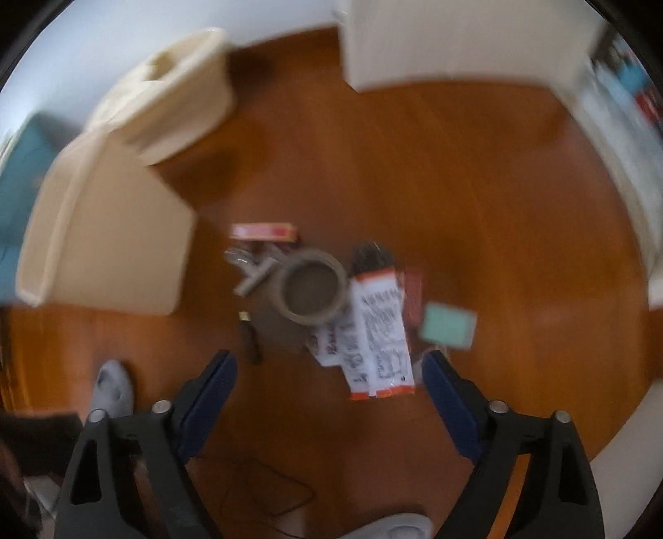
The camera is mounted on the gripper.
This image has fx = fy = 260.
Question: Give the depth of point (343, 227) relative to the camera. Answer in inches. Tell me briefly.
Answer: Looking through the camera, point (343, 227) is about 15.0 inches away.

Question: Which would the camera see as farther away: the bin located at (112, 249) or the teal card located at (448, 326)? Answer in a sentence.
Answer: Depth comparison of the bin located at (112, 249) and the teal card located at (448, 326): the farther is the teal card.

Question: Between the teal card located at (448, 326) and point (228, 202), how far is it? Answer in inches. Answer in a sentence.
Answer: The vector from point (228, 202) to the teal card located at (448, 326) has a length of 16.3 inches.

